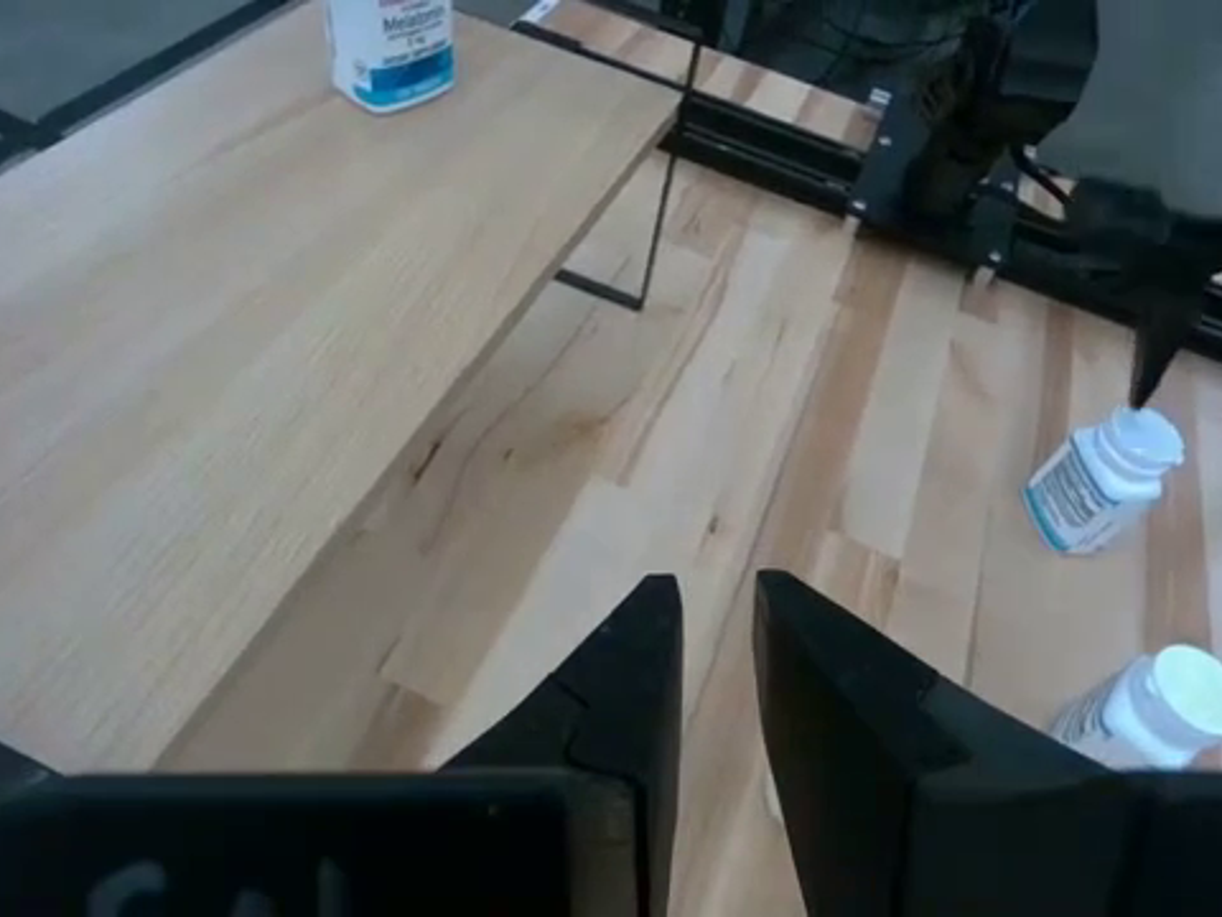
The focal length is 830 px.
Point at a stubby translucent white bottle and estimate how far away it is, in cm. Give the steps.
Position in the image: (1093, 487)
Edge pixels: (1040, 534), (1165, 421)
Apparent size = sqrt((1165 - 1040)**2 + (534 - 421)**2) = 169 px
Real size ~ 9.0 cm
Depth = focal length * real size / apparent size = 830 * 9.0 / 169 = 44.2 cm
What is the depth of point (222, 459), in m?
0.250
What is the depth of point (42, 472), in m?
0.237
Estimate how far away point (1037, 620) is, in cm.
44.4
